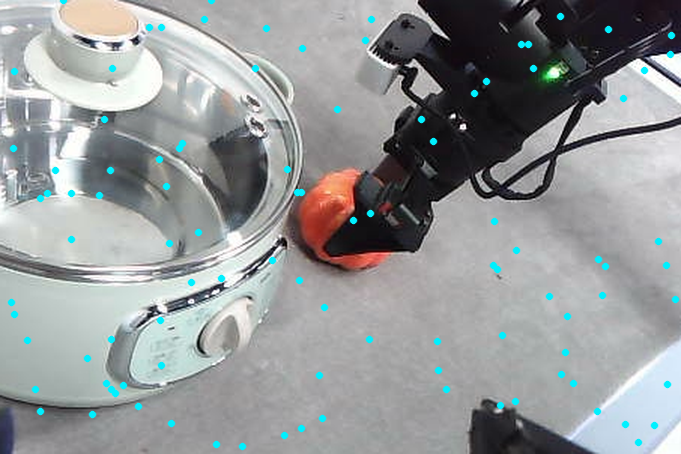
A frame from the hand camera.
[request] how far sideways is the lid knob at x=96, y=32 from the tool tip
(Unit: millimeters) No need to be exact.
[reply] 72 millimeters left.
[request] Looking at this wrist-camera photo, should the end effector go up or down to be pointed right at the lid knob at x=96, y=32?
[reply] Up.
